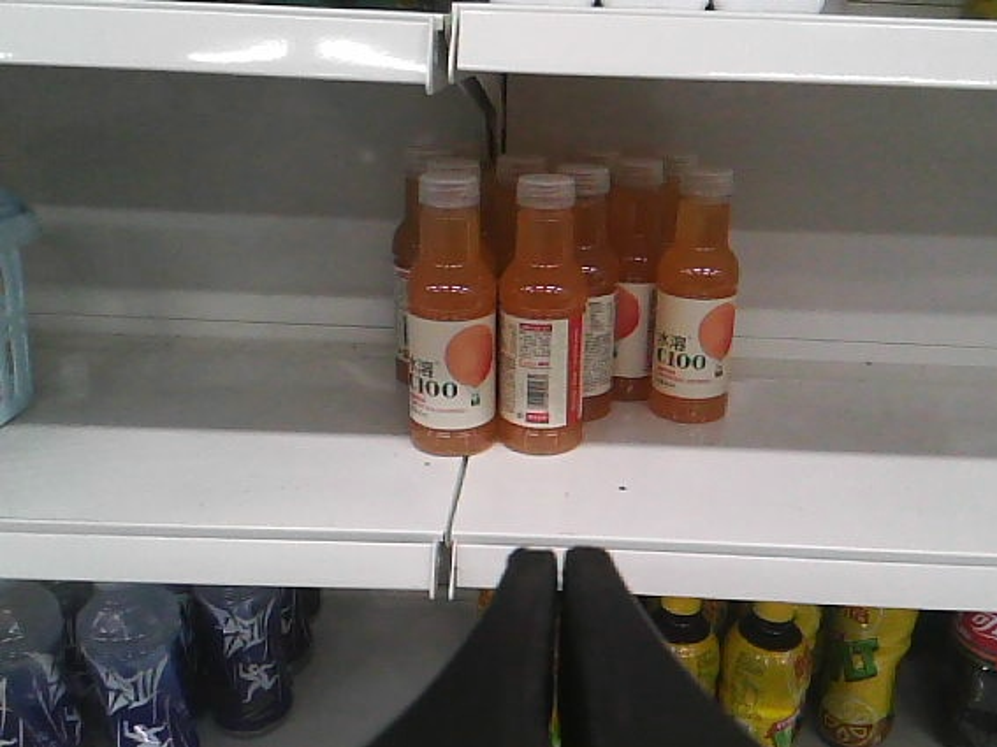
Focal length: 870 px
Move the jaws to point at the white shelving at pixel (x=67, y=34): how far each way?
(A) 23 centimeters right and 8 centimeters down (B) 23 centimeters left and 8 centimeters up (C) 23 centimeters right and 8 centimeters up (D) 23 centimeters left and 8 centimeters down
(B)
How far in front of the tool tip does the white shelving at pixel (x=67, y=34) sit along the gripper's axis, ignoring sideways offset?
(A) 22 centimeters (B) 14 centimeters (C) 55 centimeters (D) 35 centimeters
(D)
